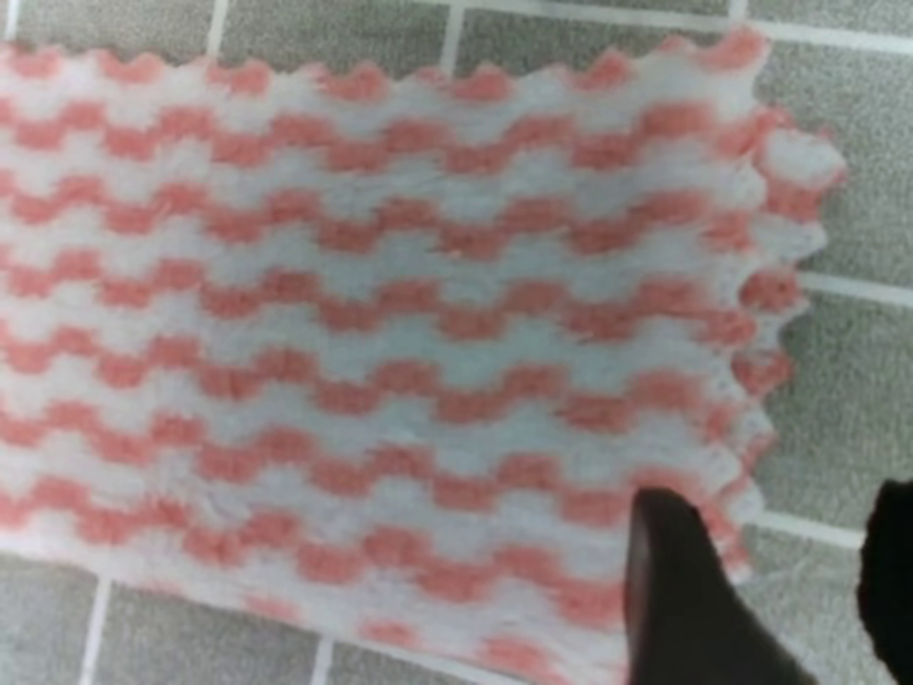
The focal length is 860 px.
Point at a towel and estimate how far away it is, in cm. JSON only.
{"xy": [360, 341], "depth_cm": 15.8}
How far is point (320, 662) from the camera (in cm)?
16.3
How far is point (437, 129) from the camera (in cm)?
15.7
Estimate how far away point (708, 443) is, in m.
0.144
